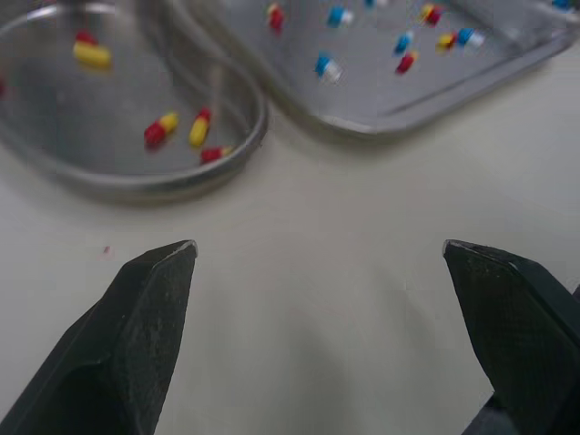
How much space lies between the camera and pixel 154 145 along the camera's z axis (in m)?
0.17

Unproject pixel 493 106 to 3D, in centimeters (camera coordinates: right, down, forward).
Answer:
(15.2, -8.3, 26.6)

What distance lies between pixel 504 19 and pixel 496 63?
0.08 meters

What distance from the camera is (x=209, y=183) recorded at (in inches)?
6.30

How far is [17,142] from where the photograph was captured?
14.5 cm

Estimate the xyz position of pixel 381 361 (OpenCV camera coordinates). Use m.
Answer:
(0.037, 0.058, 0.144)

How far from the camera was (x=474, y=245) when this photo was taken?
88mm

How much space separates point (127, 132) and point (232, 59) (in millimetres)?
70

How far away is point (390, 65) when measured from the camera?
0.27m

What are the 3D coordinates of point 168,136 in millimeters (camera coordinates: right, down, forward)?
(-59, -40, 178)

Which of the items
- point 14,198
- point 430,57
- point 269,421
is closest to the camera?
point 269,421

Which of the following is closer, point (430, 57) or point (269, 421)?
point (269, 421)

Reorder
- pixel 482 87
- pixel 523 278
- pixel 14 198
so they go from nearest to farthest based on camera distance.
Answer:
pixel 523 278
pixel 14 198
pixel 482 87

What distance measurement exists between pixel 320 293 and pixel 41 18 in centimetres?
21.8

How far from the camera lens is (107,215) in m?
0.15

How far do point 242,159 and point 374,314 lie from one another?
91 millimetres

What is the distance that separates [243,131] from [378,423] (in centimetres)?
14.4

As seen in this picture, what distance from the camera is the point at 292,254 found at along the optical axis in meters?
0.16

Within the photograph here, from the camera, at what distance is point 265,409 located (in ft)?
0.41

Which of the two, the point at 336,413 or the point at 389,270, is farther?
the point at 389,270

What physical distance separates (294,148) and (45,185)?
116mm

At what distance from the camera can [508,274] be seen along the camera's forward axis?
71 mm

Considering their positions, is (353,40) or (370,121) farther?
(353,40)
